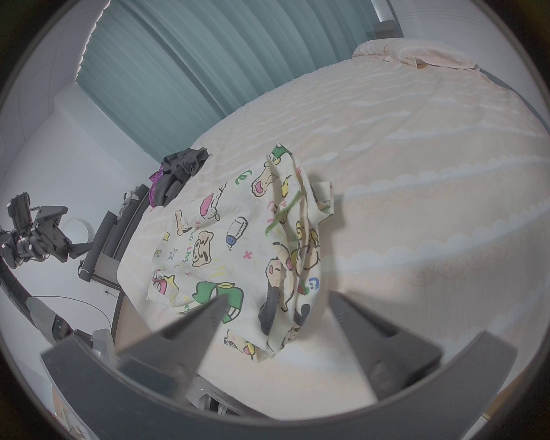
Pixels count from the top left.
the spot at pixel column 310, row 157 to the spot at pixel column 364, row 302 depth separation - 12.1 cm
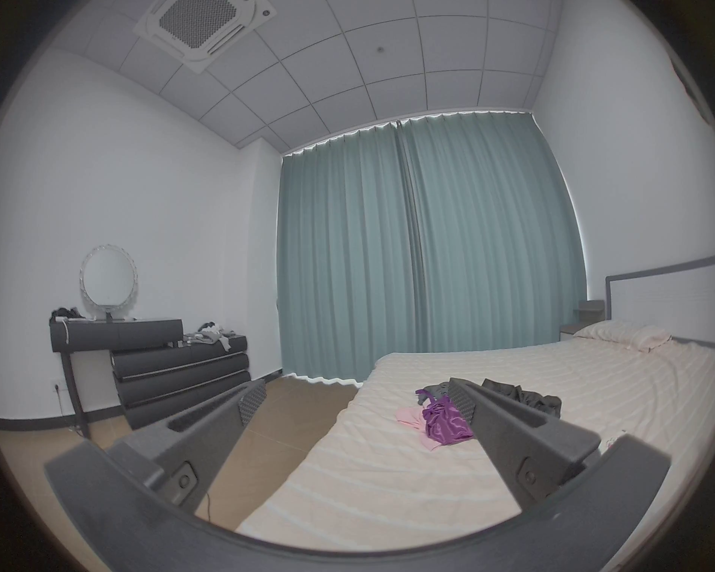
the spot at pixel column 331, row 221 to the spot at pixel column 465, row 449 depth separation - 167.1 cm
